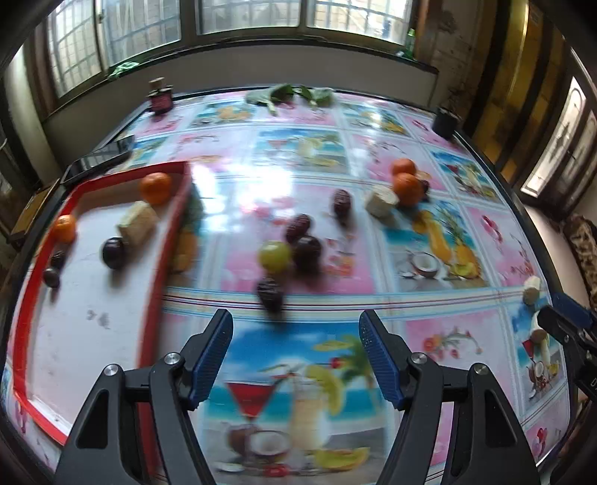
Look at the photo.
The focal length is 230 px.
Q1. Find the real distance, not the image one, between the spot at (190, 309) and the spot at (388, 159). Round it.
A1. 0.31 m

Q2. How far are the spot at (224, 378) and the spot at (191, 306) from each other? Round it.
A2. 0.06 m

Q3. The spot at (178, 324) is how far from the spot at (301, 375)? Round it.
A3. 0.10 m

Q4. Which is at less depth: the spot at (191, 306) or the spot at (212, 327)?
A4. the spot at (212, 327)

